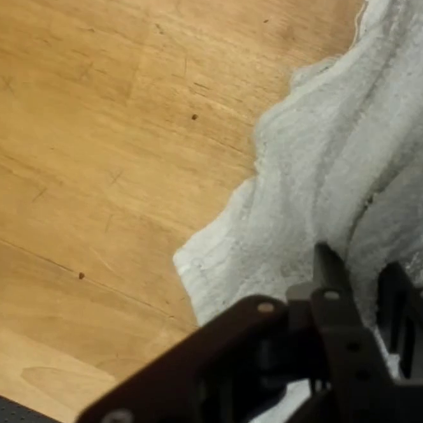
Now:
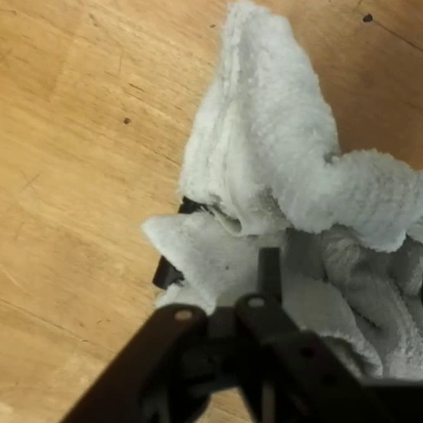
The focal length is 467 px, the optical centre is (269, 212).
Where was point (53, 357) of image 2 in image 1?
[145, 332]
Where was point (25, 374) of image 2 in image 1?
[123, 348]
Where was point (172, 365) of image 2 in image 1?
on the gripper
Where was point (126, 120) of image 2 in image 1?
[194, 116]
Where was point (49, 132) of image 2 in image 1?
[128, 133]
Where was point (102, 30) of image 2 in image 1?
[167, 37]
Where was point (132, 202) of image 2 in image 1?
[204, 190]
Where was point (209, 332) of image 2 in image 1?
on the gripper
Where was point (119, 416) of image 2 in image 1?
on the gripper
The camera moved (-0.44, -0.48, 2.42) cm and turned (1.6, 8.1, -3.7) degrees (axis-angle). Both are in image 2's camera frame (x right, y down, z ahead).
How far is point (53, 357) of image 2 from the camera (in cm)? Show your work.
In image 1: (145, 332)
Lens distortion: small
With the camera's turn undone = (145, 332) rotated by (-1.6, -8.1, 3.7) degrees = (61, 342)
Shift in y = 342 - 357 = -15 px
Pixels from centre = 342 - 212 = 130 px
Depth = (focal length · move down - pixels from centre · move ahead) / shift = (467 · (-0.48) - 130 · 2.42) / (-15) = (-224.16 - 314.6) / (-15) = -538.76 / (-15) = 35.9 cm
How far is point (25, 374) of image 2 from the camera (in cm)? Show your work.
In image 1: (123, 348)
Lens distortion: small
With the camera's turn undone = (123, 348) rotated by (-1.6, -8.1, 3.7) degrees = (35, 358)
Shift in y = 358 - 374 = -16 px
Pixels from centre = 358 - 212 = 146 px
Depth = (focal length · move down - pixels from centre · move ahead) / shift = (467 · (-0.48) - 146 · 2.42) / (-16) = (-224.16 - 353.32) / (-16) = -577.48 / (-16) = 36.1 cm
